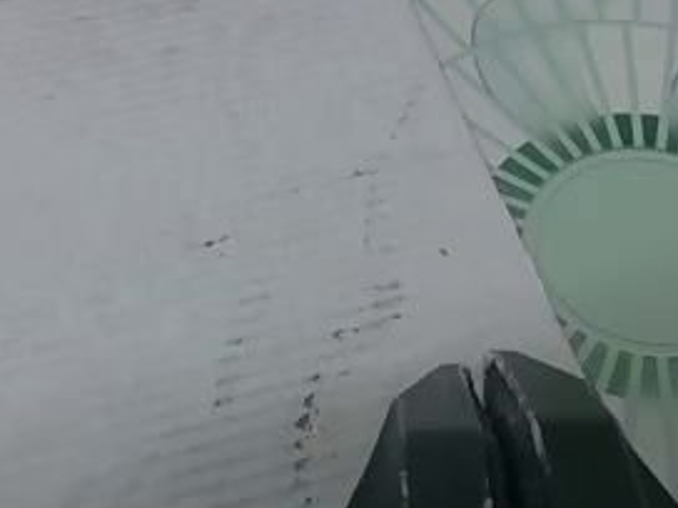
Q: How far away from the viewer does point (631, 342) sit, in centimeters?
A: The estimated depth of point (631, 342) from the camera is 10.7 centimeters.
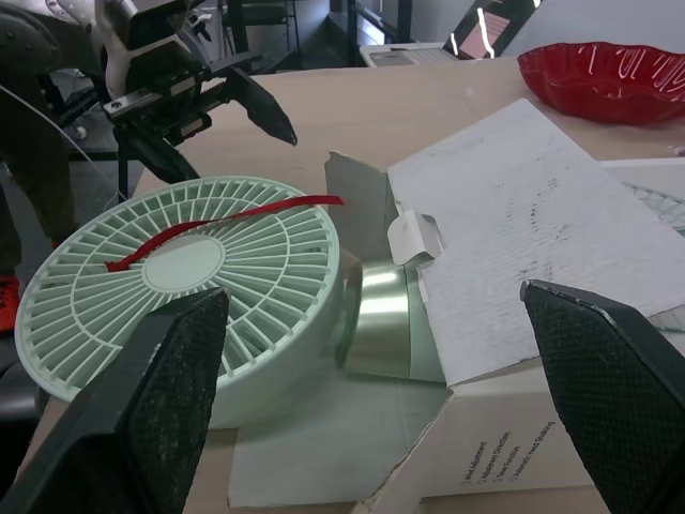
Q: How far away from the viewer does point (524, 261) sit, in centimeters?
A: The estimated depth of point (524, 261) from the camera is 14.1 centimeters.
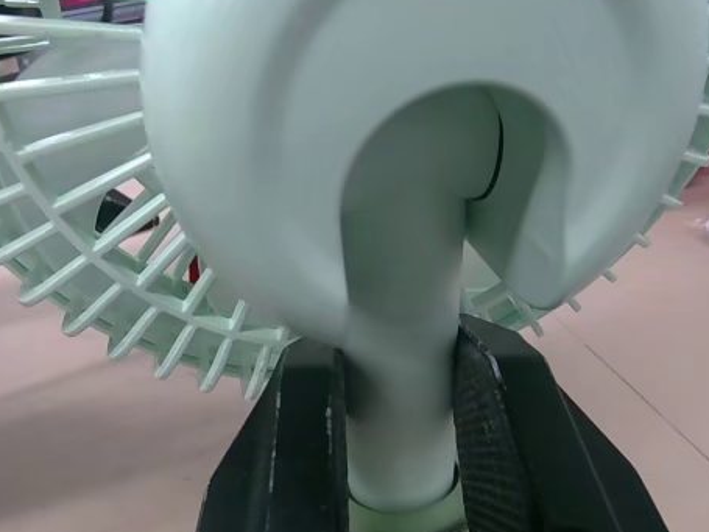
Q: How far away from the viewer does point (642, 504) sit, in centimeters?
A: The estimated depth of point (642, 504) from the camera is 6.1 centimeters.
